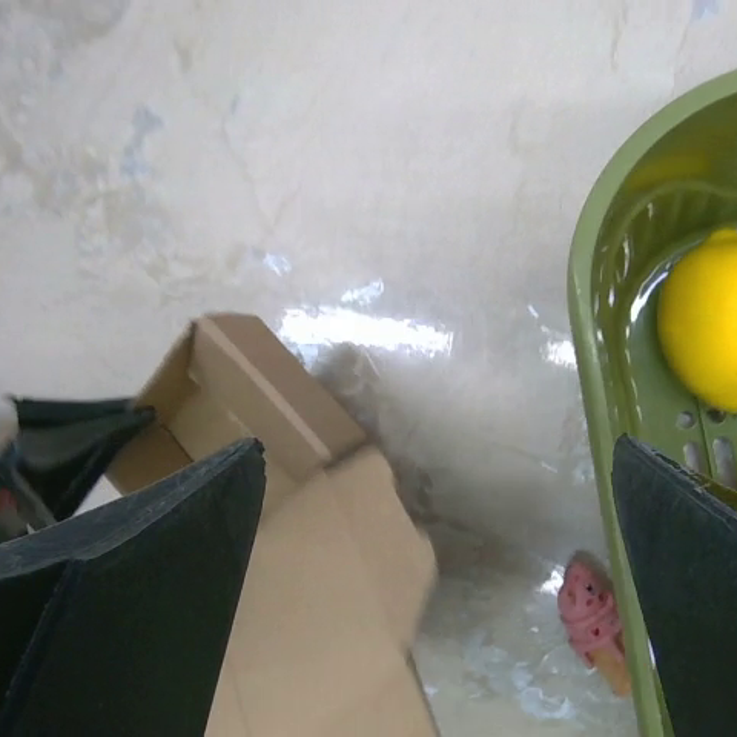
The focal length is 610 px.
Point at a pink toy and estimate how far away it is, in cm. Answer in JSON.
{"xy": [587, 605], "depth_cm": 33.5}
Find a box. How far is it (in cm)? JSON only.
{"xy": [341, 568], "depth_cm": 27.9}
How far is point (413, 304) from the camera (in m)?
0.409
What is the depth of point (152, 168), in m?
0.475
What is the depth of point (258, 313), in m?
0.442
